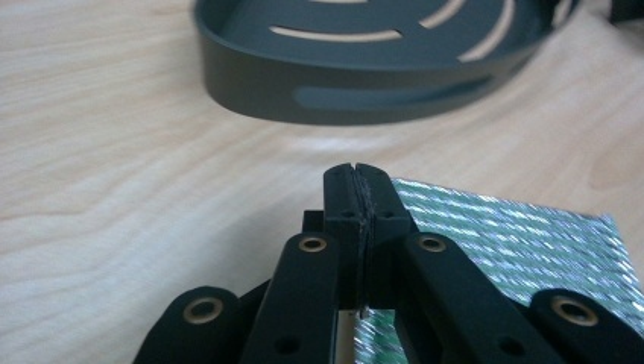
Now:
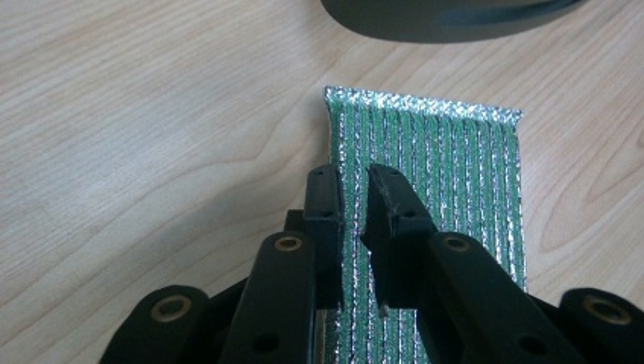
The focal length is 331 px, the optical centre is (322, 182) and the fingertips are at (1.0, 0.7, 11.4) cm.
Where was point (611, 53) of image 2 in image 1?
[500, 148]
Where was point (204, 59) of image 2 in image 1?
[69, 120]
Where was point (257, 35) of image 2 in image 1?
[132, 105]
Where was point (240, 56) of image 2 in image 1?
[107, 121]
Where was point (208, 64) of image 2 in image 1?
[72, 124]
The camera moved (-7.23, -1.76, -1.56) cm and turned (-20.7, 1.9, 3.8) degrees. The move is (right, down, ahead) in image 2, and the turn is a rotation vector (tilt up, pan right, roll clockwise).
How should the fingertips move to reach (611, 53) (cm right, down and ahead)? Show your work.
In image 1: (500, 148)
Lens distortion: small
Without the rotation = (500, 148) rotated by (20.7, -1.9, -3.8) degrees = (499, 5)
Shift in x = 499 - 611 = -112 px
Pixels from centre = 499 - 322 = 177 px
Depth = (focal length * move right - pixels from centre * move ahead) / shift = (331 * (-7.23) - 177 * (-1.56)) / (-112) = (-2393.13 - (-276.12)) / (-112) = -2117.01 / (-112) = 18.9 cm
Right of the camera ~ 16.7 cm
Down from the camera ~ -7.4 cm
Offset = (right, down, depth) - fingertips = (16.7, -7.4, 18.9) - (1.0, 0.7, 11.4) = (15.7, -8.1, 7.5) cm
Would the fingertips close on that exact spot? no
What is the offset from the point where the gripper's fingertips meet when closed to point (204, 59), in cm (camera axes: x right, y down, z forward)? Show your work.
In image 1: (69, 120)
Lens distortion: small
Without the rotation = (69, 120) rotated by (20.7, -1.9, -3.8) degrees = (5, -1)
Shift in x = 5 - 204 = -199 px
Pixels from centre = 5 - 322 = -317 px
Depth = (focal length * move right - pixels from centre * move ahead) / shift = (331 * (-7.23) - (-317) * (-1.56)) / (-199) = (-2393.13 - 494.52) / (-199) = -2887.65 / (-199) = 14.5 cm
Right of the camera = (x - centre x) * depth / focal length = (204 - 322) * 14.5 / 331 = -5.2 cm
Down from the camera = (y - centre y) * depth / focal length = (59 - 182) * 14.5 / 331 = -5.4 cm
Offset = (right, down, depth) - fingertips = (-5.2, -5.4, 14.5) - (1.0, 0.7, 11.4) = (-6.2, -6.1, 3.1) cm
Would the fingertips close on that exact spot? no
